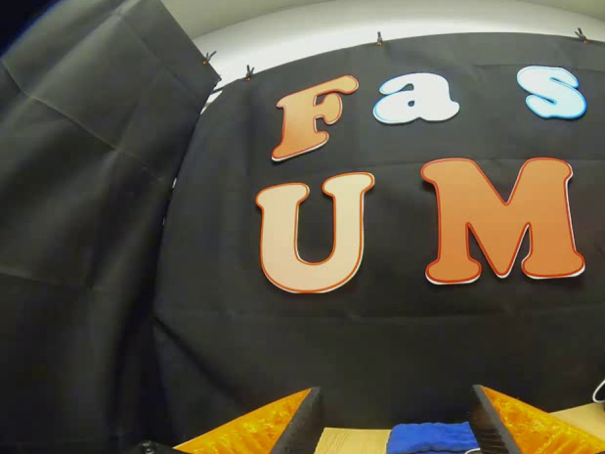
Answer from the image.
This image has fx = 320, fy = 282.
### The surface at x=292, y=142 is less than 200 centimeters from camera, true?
yes

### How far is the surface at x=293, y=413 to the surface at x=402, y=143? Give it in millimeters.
707

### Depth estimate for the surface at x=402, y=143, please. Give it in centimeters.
69.5

